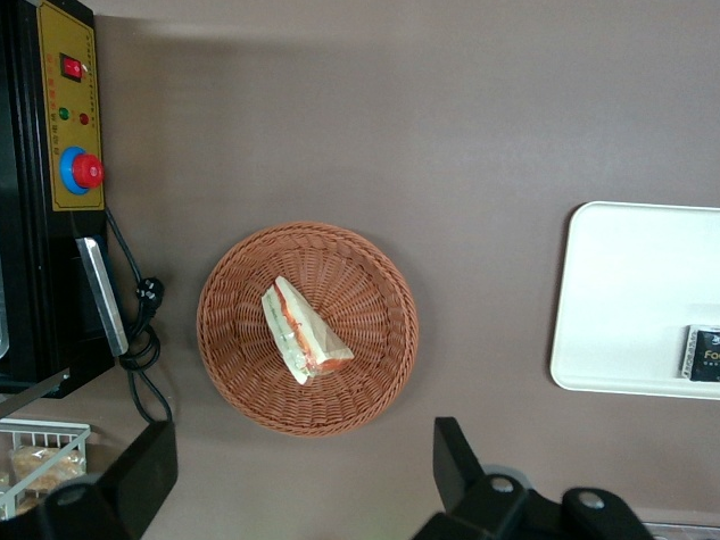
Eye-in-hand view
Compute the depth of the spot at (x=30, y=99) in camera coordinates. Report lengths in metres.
The depth is 0.472 metres.

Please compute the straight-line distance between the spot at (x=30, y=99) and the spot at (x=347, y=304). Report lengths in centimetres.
approx 43.0 centimetres

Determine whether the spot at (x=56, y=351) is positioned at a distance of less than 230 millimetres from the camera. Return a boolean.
False

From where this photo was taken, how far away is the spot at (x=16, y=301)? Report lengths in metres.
Roughly 0.489 metres from the viewpoint.

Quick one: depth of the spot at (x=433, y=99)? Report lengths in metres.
0.578 metres or so.

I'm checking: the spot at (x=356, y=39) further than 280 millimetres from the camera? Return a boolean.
True

